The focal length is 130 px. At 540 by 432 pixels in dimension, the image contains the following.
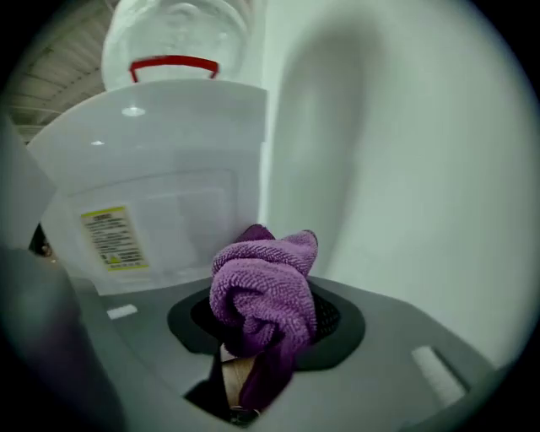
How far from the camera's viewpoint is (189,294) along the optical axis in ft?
0.207

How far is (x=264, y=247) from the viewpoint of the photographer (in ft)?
0.249

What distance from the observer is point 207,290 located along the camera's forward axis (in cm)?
6.8

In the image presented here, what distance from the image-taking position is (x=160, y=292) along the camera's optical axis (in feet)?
0.197

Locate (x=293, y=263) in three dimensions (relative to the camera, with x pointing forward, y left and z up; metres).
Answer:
(0.074, -0.015, -0.030)

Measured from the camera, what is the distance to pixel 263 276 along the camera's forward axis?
0.198 feet

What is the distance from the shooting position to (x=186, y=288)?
2.71 inches

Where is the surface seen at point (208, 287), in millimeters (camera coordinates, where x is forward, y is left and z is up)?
(73, 39, -48)

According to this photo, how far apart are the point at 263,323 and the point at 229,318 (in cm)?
2.1

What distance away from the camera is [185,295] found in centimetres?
6.2

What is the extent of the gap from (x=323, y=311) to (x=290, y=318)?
1.00 inches

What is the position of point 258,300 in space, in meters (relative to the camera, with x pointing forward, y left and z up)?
(0.058, 0.005, -0.044)

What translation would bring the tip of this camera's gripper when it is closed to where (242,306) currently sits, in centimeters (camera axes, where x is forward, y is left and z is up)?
(-4.8, 0.6, 0.4)

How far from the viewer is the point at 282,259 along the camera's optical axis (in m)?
0.074

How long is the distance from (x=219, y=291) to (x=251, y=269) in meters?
0.021

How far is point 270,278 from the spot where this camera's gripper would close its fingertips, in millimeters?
52

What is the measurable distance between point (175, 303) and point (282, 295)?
2.33 inches

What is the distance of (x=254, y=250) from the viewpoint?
7.5 cm

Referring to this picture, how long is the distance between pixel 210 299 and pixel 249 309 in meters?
0.023
